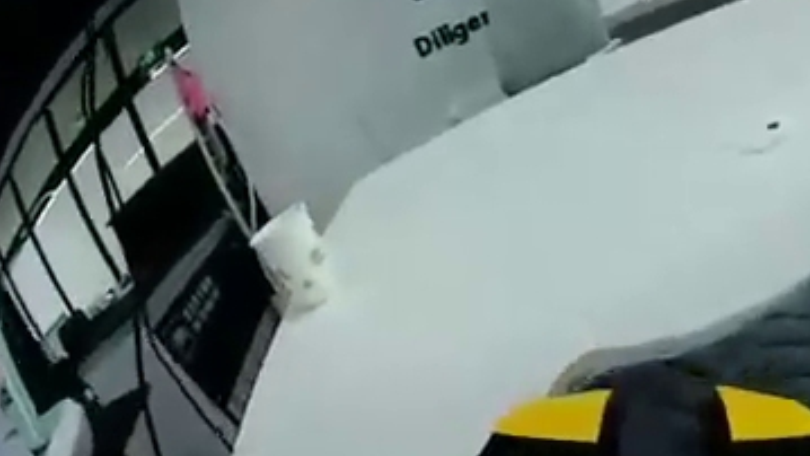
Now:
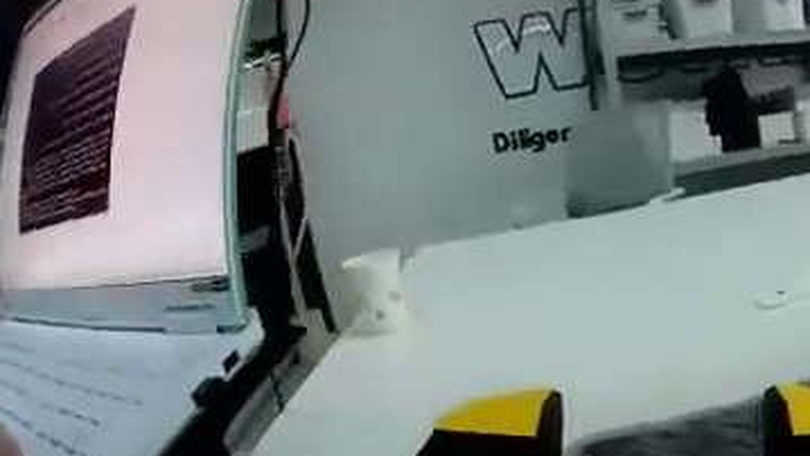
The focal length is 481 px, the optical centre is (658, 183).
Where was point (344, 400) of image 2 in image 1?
[286, 419]
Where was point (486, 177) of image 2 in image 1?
[414, 82]
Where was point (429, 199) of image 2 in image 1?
[366, 127]
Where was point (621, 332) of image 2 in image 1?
[585, 225]
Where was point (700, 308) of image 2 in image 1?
[678, 167]
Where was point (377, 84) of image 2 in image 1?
[283, 32]
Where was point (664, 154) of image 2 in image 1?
[592, 10]
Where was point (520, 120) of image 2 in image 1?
[436, 18]
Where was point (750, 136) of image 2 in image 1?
out of view
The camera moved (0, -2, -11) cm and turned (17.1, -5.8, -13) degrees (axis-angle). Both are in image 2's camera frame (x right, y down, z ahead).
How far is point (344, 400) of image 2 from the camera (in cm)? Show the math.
Same point in image 1: (286, 419)
Lens distortion: too large to triangulate
Depth by eye ~ 30.5 cm
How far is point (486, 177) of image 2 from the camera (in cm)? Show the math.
Same point in image 1: (414, 82)
Lens distortion: too large to triangulate
Depth by eye ~ 250.1 cm
